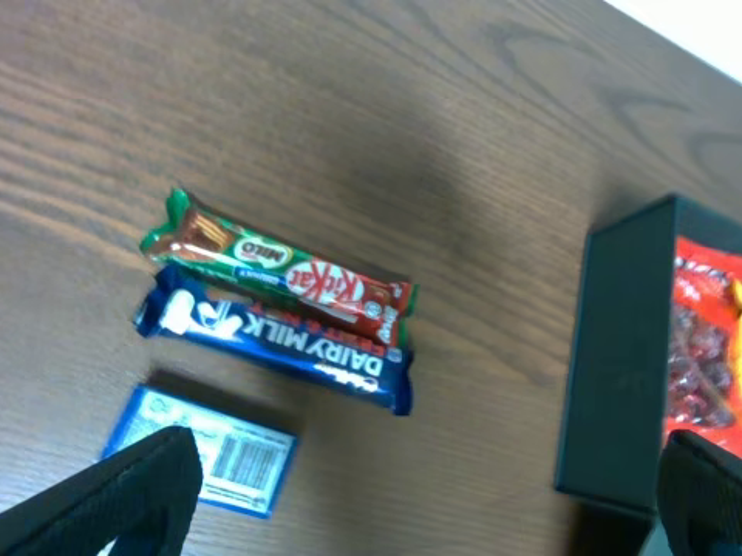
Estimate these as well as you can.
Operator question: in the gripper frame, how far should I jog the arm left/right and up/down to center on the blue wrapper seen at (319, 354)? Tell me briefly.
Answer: Move the gripper 2.1 in left and 2.9 in down.
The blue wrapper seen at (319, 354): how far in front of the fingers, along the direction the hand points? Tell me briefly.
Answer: Something like 5.6 in.
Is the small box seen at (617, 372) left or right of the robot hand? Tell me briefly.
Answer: Right, that's it.
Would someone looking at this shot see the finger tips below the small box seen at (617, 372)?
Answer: Yes.
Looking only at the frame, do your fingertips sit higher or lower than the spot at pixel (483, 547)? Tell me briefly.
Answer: The fingertips are higher in the frame.
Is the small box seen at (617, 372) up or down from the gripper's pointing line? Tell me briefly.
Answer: The gripper should go down.
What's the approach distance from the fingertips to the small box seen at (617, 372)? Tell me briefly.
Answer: 6.6 in or so.
